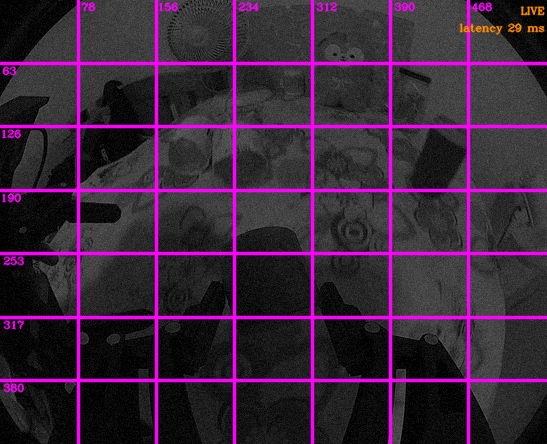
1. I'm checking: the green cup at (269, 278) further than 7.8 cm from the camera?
Yep.
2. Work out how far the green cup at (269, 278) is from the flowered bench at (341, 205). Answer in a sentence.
From the green cup at (269, 278) to the flowered bench at (341, 205) it is 16.3 cm.
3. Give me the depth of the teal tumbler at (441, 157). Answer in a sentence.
In camera coordinates, the teal tumbler at (441, 157) has a depth of 17.8 cm.
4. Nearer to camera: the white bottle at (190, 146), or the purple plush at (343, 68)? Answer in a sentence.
Between the white bottle at (190, 146) and the purple plush at (343, 68), the lens is nearest to the white bottle.
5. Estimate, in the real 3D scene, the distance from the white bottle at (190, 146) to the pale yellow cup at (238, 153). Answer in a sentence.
The distance from the white bottle at (190, 146) to the pale yellow cup at (238, 153) is 8.9 cm.
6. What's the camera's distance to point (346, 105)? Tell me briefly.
The depth of point (346, 105) is 39.9 cm.
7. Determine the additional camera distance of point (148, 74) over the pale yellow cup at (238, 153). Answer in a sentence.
Subtracting the depth of the pale yellow cup at (238, 153) from that of point (148, 74) gives 37.0 cm.
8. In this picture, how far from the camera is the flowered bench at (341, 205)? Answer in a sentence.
The scene depth at the flowered bench at (341, 205) is 22.9 cm.
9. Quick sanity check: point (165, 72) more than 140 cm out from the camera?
Nope.
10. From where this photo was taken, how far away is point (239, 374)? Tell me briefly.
The range from the camera to point (239, 374) is 13.4 cm.
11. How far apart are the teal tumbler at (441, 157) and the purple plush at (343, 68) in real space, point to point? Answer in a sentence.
The distance from the teal tumbler at (441, 157) to the purple plush at (343, 68) is 31.9 cm.
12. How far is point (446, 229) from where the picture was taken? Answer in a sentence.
From the viewpoint of this photo, point (446, 229) is 19.6 cm away.
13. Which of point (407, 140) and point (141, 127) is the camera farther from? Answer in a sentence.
Of point (407, 140) and point (141, 127), the one sitting further away is point (141, 127).
